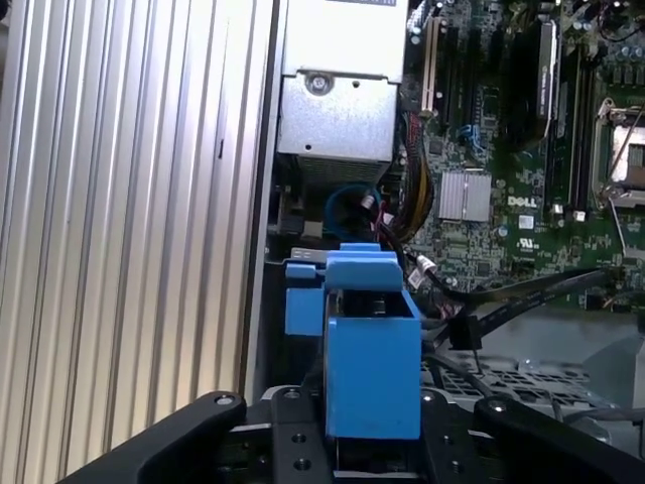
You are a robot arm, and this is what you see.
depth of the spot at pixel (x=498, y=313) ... 19 centimeters.
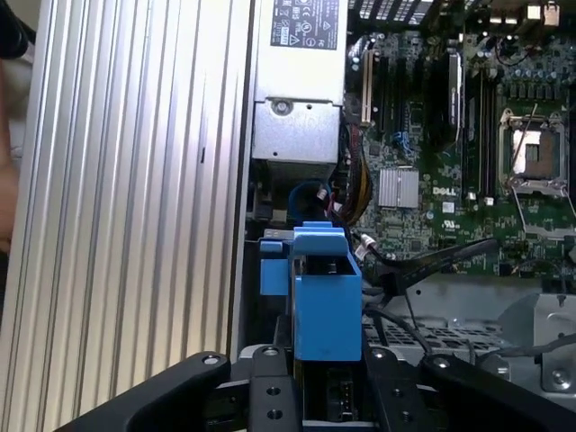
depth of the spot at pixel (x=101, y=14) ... 44 centimeters.
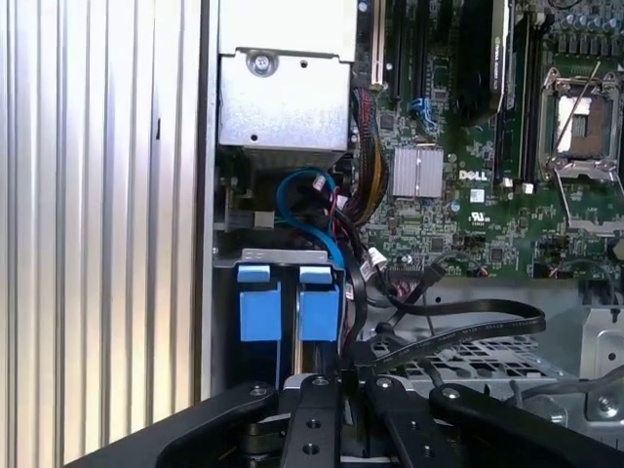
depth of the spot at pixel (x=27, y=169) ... 33 centimeters.
